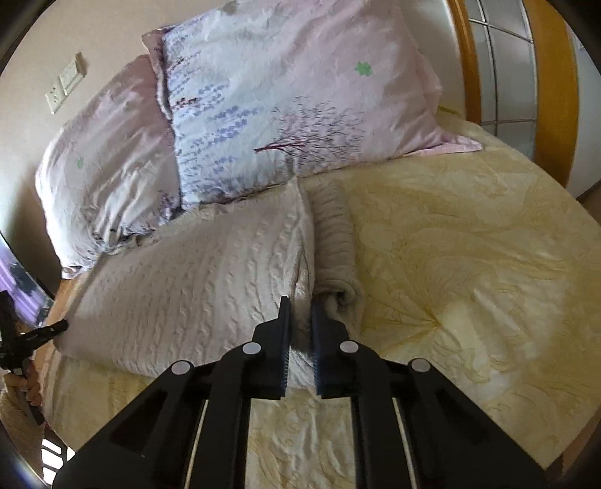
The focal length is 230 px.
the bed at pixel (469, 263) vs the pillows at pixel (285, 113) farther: the pillows
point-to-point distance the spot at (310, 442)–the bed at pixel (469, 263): 18 cm
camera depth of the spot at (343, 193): 24 cm
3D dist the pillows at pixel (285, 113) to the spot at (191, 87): 17 cm
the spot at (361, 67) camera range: 23 cm
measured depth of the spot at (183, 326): 18 cm
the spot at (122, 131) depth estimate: 28 cm
